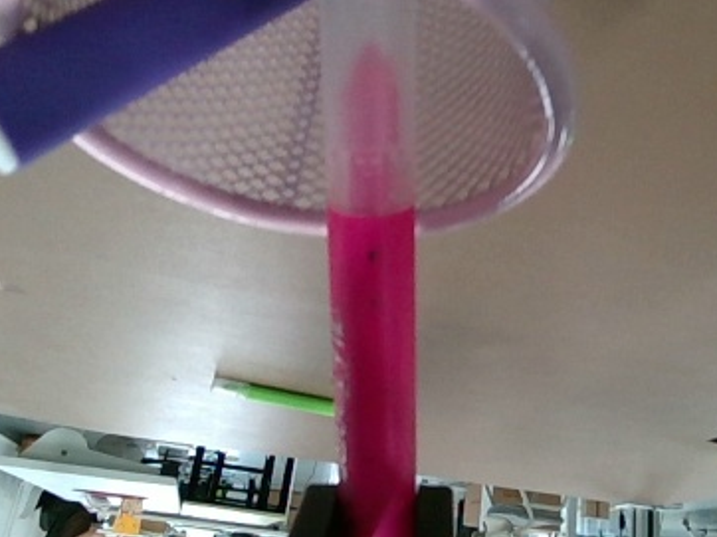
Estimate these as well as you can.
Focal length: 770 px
Q1. Distance, the magenta pen @ (x=377, y=371) to the point at (x=585, y=254)?
A1. 263 millimetres.

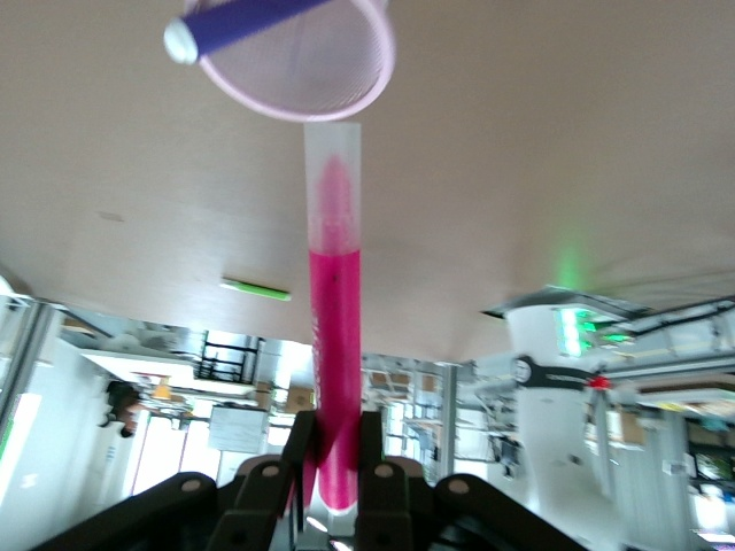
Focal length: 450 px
Q2. Distance, the point at (x=272, y=46) to the holder @ (x=334, y=344)?
A2. 163 millimetres.

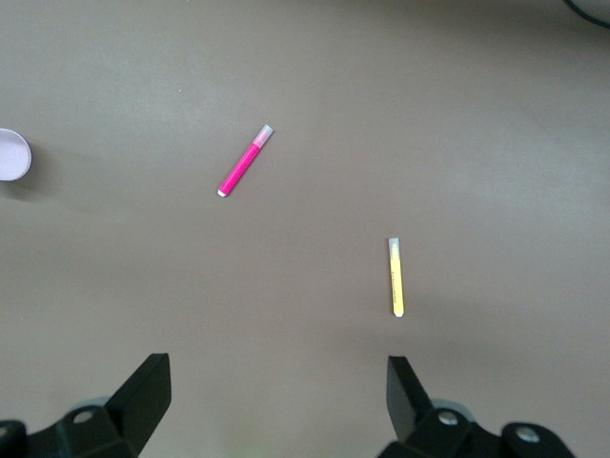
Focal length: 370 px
Q3. Distance, the yellow pen @ (x=397, y=277) to the point at (x=525, y=172)?
A3. 268 millimetres.

